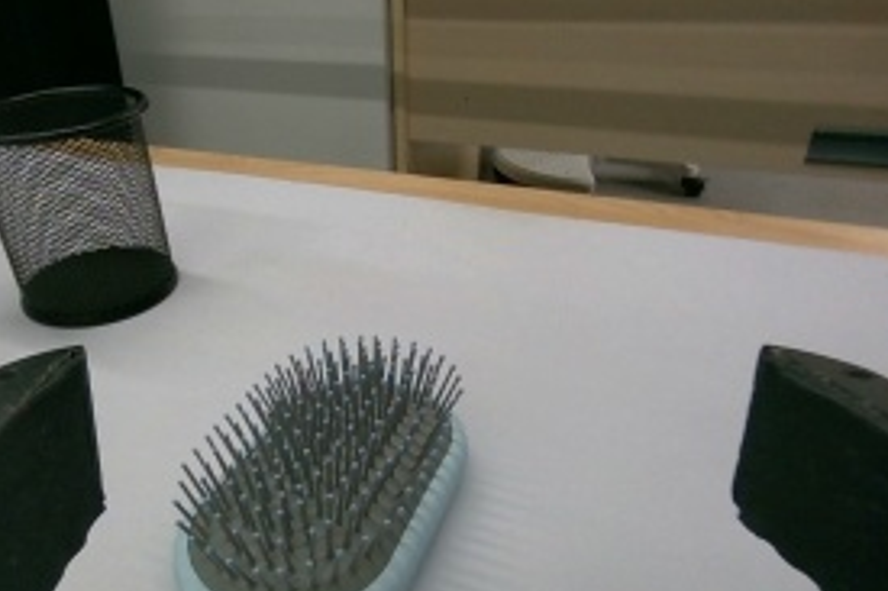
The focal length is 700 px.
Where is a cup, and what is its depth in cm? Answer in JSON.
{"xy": [53, 140], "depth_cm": 30.1}
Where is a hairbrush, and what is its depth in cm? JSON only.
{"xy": [318, 486], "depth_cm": 21.3}
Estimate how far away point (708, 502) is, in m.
0.23
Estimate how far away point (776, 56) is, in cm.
119.8
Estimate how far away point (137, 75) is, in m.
1.79
